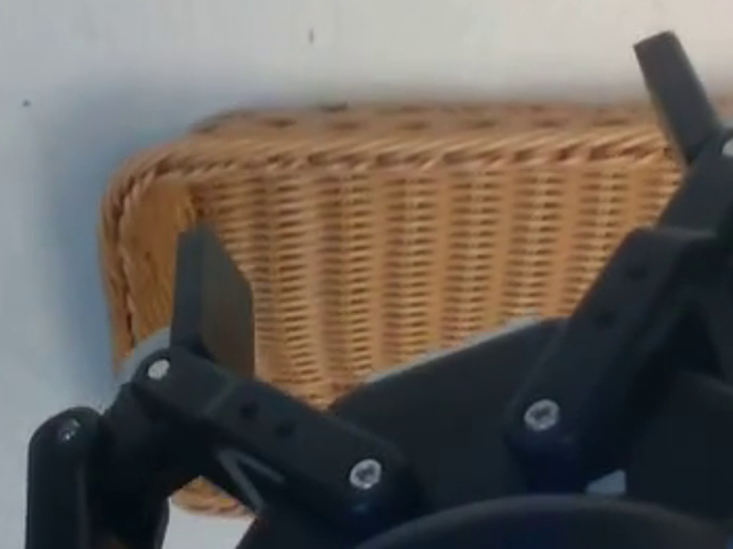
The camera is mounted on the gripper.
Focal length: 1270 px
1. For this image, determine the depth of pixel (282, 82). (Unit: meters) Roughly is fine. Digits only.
0.49
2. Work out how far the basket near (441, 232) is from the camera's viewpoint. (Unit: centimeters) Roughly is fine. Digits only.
52
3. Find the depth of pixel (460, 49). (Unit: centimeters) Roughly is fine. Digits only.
49
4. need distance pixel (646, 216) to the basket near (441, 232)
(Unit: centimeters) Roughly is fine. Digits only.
8
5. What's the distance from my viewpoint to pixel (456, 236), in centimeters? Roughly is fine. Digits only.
52
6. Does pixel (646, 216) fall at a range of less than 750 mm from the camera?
Yes.
